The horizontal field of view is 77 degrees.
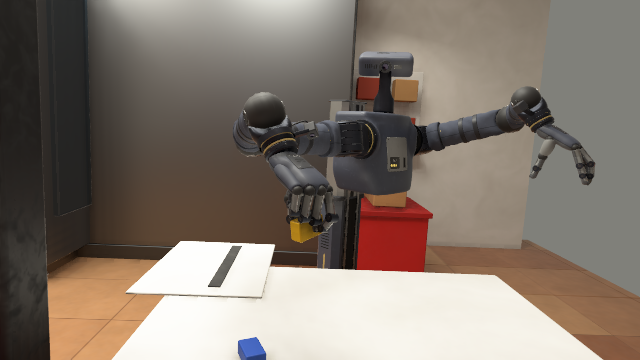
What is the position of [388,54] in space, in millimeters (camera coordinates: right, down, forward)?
(220, -403, 1293)

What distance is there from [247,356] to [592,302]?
318.7 centimetres

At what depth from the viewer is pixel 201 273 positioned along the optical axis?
3.325 feet

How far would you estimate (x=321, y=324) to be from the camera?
2.612 feet

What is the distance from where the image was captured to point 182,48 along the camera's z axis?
3144 millimetres

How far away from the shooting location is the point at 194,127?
3.227 meters

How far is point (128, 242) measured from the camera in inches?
131.16

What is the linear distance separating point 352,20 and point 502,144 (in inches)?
81.04

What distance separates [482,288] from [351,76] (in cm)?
246.3

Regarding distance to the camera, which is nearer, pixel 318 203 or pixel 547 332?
pixel 318 203

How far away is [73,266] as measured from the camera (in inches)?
122.53

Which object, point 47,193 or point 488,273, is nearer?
point 47,193

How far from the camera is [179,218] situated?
332.0 cm

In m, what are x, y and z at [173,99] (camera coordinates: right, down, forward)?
(-1.163, -0.639, 3.193)

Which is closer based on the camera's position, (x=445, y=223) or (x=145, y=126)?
(x=145, y=126)

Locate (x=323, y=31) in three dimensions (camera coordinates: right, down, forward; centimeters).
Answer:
(2.8, -116.9, 316.5)

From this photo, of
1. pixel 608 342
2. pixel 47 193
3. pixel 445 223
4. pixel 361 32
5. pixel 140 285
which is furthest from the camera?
pixel 445 223

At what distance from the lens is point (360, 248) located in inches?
115.85

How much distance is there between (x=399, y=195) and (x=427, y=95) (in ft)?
4.802

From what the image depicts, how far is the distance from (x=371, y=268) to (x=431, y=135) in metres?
1.694

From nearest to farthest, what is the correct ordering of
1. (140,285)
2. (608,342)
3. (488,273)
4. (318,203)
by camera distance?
(318,203) → (140,285) → (608,342) → (488,273)

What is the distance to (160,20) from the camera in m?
3.111

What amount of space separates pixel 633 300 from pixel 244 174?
313.2cm
